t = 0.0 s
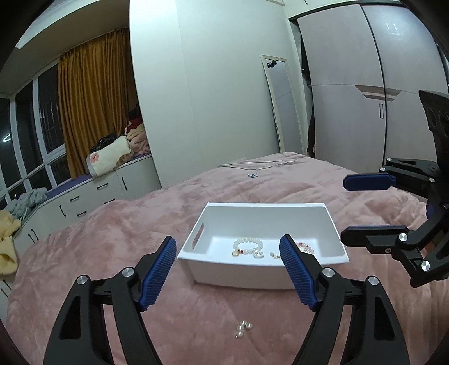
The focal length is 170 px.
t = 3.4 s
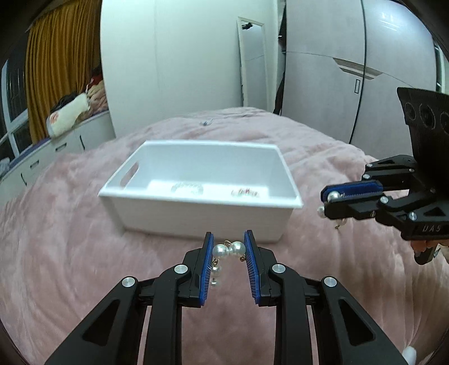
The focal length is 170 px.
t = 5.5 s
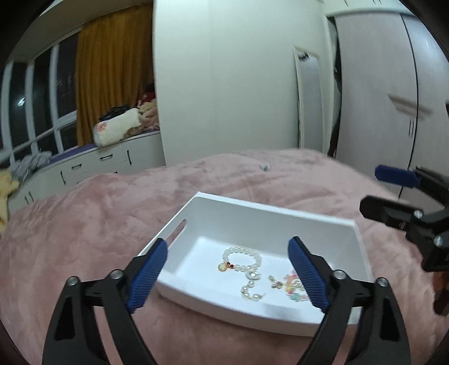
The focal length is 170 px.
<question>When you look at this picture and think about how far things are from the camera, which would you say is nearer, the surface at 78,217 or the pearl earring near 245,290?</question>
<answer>the pearl earring near 245,290</answer>
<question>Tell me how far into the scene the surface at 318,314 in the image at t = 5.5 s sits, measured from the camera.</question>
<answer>11.6 cm</answer>
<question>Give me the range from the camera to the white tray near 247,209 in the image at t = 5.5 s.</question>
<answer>28.0 cm</answer>
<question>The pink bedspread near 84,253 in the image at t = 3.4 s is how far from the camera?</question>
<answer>20.8 cm</answer>
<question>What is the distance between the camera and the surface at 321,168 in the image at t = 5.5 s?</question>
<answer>59.6 cm</answer>
